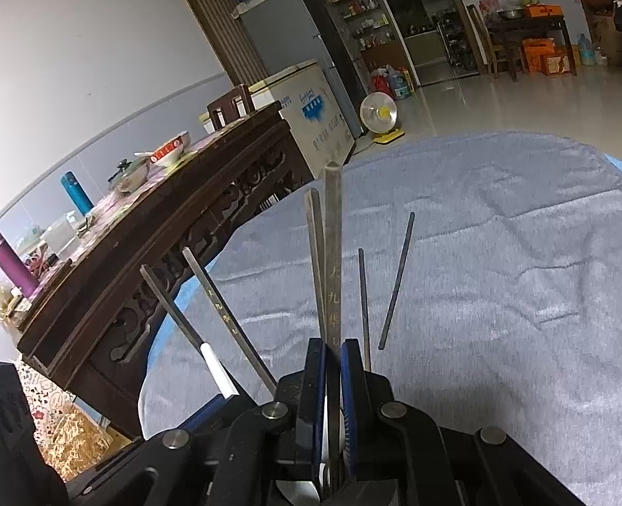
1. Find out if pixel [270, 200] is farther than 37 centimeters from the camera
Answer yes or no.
Yes.
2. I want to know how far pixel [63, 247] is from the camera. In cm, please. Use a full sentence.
Pixel [63, 247] has a depth from the camera of 47.0 centimeters.
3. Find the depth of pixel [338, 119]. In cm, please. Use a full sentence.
Pixel [338, 119] is at a depth of 248.0 centimeters.
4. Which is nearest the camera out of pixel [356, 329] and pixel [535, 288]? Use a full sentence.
Of pixel [356, 329] and pixel [535, 288], nearest the camera position is pixel [535, 288].
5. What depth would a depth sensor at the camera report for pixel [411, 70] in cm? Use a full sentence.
Pixel [411, 70] is at a depth of 362.0 centimeters.
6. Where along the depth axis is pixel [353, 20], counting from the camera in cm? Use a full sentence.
In camera coordinates, pixel [353, 20] has a depth of 344.1 centimeters.
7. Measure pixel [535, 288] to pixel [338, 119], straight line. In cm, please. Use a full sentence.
The vector from pixel [535, 288] to pixel [338, 119] has a length of 249.0 centimeters.
